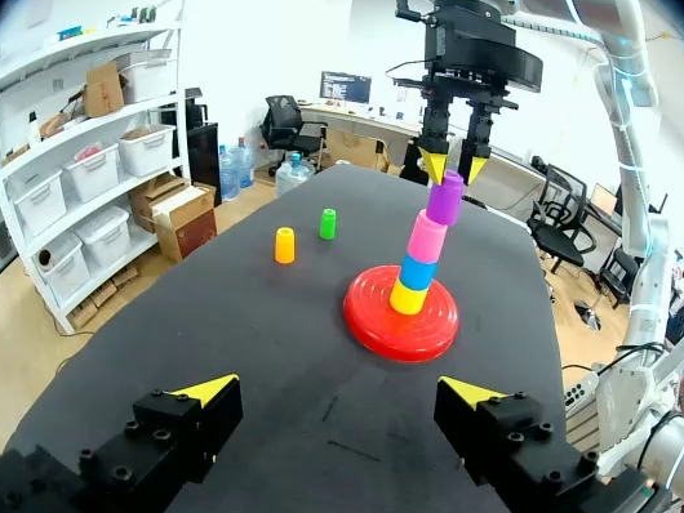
**Question:** Which sits in front relative to the camera, the point at (327, 161) or the orange cylinder at (285, 244)?
**Answer:** orange cylinder at (285, 244)

**Question:** is the point at (318, 427) behind the point at (351, 248) depth-wise
**Answer:** No.

**Question:** Kindly provide the distance between the orange cylinder at (285, 244) and the point at (532, 139). [cm] Digits only.
**Answer:** 283.2

**Question:** Please report the distance between the lens and the point at (319, 400). [cm] Digits only.
**Answer:** 28.2

**Question:** From this vantage point, how far off is the point at (180, 145) in cm? Digits only.
**Answer:** 132.0

